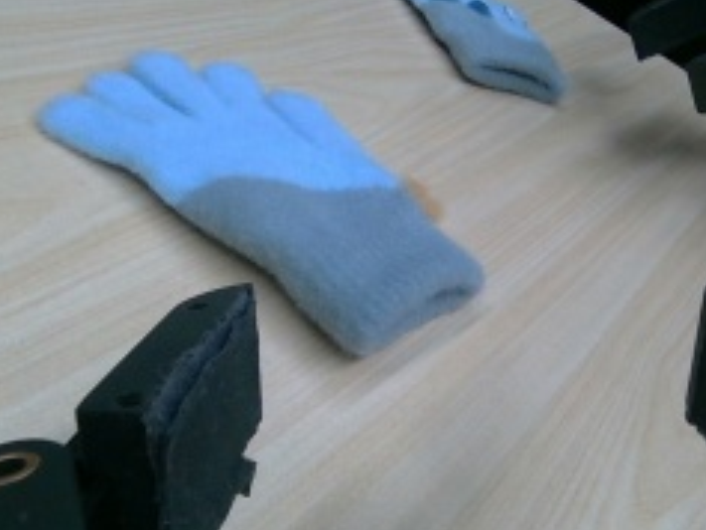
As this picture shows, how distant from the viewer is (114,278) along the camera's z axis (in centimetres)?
16.8

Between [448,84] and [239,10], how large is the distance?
0.10 m

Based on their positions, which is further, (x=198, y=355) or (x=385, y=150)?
(x=385, y=150)

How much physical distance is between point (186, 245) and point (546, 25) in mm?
311

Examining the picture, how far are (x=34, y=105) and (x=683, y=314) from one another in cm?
22.8

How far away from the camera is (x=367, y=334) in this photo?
159mm

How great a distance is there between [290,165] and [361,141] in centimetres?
5.0

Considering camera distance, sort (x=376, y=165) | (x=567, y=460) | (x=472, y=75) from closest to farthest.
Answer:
(x=567, y=460)
(x=376, y=165)
(x=472, y=75)

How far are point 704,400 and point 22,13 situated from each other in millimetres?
246

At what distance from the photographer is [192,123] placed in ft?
0.68

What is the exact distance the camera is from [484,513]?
0.485 ft

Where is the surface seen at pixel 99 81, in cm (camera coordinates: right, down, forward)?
(-7.9, -5.7, 21.3)

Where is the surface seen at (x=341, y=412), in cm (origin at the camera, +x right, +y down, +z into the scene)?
(-0.3, 3.6, 15.8)

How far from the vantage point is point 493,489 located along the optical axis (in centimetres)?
15.3

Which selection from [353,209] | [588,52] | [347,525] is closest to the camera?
[347,525]

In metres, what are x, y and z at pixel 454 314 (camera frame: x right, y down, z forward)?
(0.031, 0.015, 0.193)

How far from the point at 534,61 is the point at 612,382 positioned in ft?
0.60

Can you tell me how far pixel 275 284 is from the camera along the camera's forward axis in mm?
181

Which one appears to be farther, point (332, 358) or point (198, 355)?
point (332, 358)

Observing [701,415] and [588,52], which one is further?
[588,52]

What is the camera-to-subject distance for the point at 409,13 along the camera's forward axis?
344mm

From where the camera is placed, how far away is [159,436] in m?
0.07

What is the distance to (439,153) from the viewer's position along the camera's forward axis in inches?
10.07
